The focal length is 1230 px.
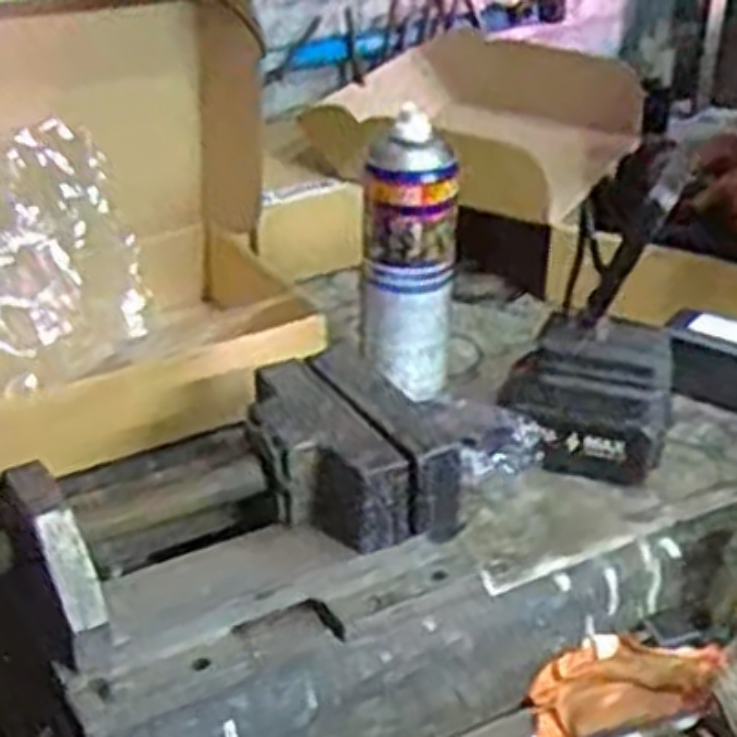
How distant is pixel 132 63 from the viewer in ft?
3.138

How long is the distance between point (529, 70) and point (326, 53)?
0.232m

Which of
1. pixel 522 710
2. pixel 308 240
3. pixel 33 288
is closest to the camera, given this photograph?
pixel 522 710

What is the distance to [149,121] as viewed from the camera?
1.001 metres

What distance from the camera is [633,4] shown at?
1519 mm

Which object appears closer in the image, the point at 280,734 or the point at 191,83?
the point at 280,734

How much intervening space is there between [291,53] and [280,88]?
0.120 feet

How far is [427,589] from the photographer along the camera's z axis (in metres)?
0.732

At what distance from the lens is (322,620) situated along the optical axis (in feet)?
2.325

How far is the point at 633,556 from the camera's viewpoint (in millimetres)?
789

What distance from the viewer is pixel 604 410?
83.7cm

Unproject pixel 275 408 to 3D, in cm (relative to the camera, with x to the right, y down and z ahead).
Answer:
(-5.8, 2.5, 76.4)

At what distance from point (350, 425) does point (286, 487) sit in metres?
0.054

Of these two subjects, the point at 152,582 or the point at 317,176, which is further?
the point at 317,176

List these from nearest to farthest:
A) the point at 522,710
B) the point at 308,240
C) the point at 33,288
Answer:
the point at 522,710
the point at 33,288
the point at 308,240

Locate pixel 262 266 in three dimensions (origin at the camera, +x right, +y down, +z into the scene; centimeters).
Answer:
(-9.0, -8.6, 105.9)

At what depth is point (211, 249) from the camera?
1048 millimetres

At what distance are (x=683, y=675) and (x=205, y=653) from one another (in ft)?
1.015

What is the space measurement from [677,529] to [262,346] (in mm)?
315

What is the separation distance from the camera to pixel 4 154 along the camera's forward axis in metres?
0.894

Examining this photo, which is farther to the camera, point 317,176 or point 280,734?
point 317,176

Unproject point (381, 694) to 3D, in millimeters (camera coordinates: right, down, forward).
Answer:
(7, 191, 709)

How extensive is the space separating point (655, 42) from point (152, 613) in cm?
115.8
